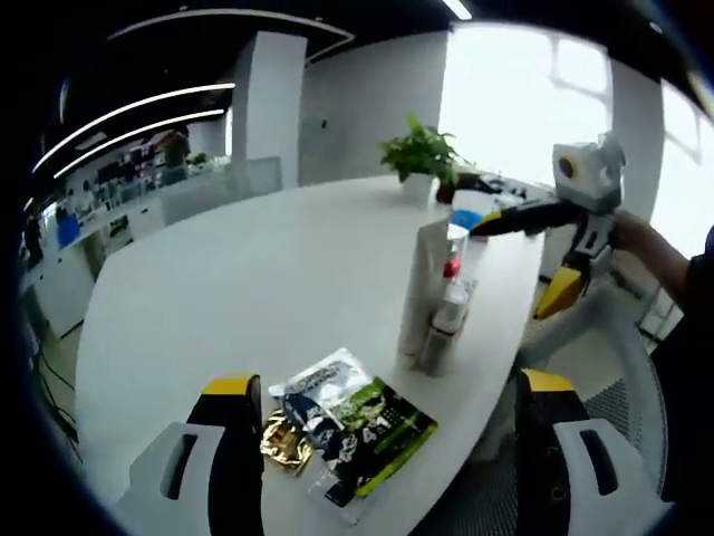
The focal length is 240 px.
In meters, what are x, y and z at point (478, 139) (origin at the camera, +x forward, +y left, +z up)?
(1.837, -0.918, 1.288)

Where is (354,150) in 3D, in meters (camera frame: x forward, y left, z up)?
(2.607, 0.329, 1.533)

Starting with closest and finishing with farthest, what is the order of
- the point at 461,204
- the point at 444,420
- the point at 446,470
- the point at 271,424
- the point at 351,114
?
the point at 446,470, the point at 271,424, the point at 444,420, the point at 461,204, the point at 351,114

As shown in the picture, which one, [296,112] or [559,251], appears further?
[296,112]

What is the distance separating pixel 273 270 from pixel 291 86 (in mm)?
2688

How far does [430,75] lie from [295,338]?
2656 millimetres

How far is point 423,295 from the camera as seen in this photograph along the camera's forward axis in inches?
8.48

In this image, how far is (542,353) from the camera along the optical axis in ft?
0.882

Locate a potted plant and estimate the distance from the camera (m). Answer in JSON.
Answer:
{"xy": [418, 152], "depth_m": 0.888}

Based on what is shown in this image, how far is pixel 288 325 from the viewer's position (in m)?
0.330

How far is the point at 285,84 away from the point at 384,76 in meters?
1.123

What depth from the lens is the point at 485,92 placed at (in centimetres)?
156.1

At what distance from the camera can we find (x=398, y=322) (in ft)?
1.172

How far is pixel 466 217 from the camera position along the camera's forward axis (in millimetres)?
655

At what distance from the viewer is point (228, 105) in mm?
3108

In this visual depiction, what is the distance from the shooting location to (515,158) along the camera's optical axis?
5.633ft

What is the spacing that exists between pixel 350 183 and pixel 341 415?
1.270 metres

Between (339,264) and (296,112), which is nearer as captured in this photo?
(339,264)

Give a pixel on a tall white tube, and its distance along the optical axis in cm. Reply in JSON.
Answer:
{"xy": [426, 285], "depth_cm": 20.9}
